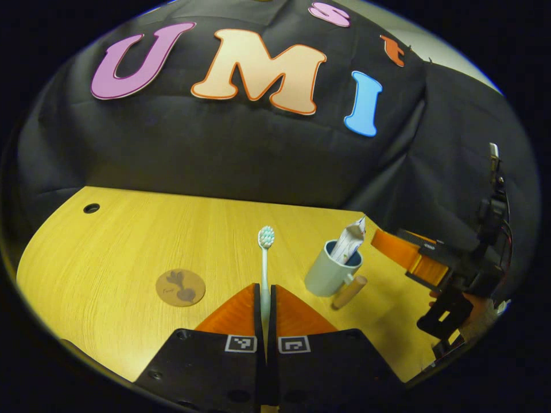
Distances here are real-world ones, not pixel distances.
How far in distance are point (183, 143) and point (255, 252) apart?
14.31 inches

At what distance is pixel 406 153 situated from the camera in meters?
0.56

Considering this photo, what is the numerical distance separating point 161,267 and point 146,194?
30.8 centimetres

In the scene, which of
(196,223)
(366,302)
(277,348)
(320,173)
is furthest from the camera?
(320,173)

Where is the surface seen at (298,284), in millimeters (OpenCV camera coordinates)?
(42, 156, 295)

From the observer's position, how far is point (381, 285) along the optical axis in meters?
0.33

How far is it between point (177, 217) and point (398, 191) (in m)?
0.82

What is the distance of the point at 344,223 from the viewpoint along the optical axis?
0.57 metres

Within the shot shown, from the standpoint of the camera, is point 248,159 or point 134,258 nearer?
point 134,258

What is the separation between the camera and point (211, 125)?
0.41m

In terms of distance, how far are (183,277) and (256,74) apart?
0.54 metres

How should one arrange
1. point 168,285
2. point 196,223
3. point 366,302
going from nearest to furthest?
point 168,285, point 366,302, point 196,223

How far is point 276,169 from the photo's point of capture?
1.786ft

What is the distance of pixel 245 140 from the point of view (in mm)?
468

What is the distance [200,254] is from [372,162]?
2.190 ft

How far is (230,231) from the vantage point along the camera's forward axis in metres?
0.40

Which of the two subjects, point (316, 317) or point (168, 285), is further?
point (168, 285)

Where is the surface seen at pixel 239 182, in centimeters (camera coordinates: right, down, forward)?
(-10.6, -8.3, 53.5)

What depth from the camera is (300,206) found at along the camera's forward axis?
619 mm

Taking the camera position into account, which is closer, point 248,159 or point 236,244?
point 236,244

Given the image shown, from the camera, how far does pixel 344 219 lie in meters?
0.60

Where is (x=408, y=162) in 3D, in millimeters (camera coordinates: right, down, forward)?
(543, -207, 585)

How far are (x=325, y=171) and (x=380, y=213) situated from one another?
39.1 cm
